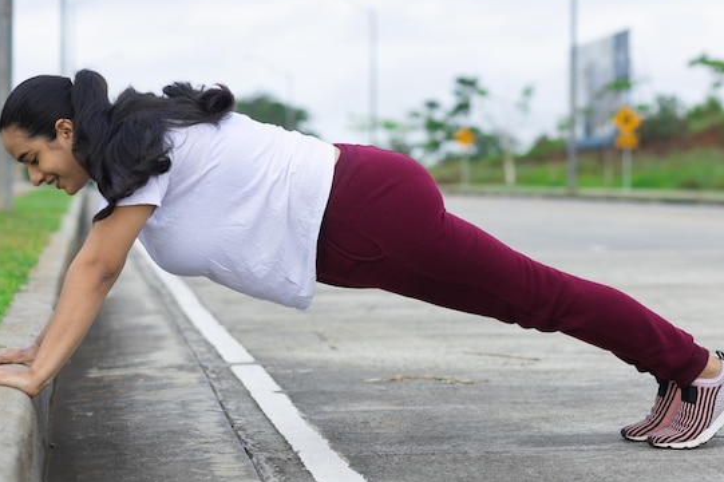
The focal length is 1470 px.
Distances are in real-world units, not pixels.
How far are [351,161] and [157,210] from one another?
0.60 meters

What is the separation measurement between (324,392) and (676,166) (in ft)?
141

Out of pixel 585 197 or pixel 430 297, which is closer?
pixel 430 297

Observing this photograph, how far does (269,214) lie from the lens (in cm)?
440

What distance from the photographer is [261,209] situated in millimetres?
4388

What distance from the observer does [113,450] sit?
16.6 feet

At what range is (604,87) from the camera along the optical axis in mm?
54693

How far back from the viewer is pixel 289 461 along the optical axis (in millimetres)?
4815

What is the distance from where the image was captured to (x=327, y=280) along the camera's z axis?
465cm

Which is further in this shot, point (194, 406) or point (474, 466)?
point (194, 406)

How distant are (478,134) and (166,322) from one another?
58742 mm

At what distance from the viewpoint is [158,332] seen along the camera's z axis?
343 inches

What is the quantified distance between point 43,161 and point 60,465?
1.09 meters

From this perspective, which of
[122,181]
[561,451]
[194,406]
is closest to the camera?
[122,181]

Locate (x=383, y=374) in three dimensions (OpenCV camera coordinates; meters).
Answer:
(0.10, 0.61, 6.80)

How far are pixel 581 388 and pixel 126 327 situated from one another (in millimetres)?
3653

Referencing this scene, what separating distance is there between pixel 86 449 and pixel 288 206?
4.27 ft

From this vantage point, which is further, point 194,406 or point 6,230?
point 6,230

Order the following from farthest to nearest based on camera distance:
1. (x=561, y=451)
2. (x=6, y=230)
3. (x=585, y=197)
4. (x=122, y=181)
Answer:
(x=585, y=197) > (x=6, y=230) > (x=561, y=451) > (x=122, y=181)

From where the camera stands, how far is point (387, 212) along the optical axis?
175 inches

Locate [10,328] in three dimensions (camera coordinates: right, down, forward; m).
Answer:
(-1.54, 0.38, 6.43)

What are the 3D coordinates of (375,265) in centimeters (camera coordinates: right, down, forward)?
(4, 8, 453)

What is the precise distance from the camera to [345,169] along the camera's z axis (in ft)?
14.6
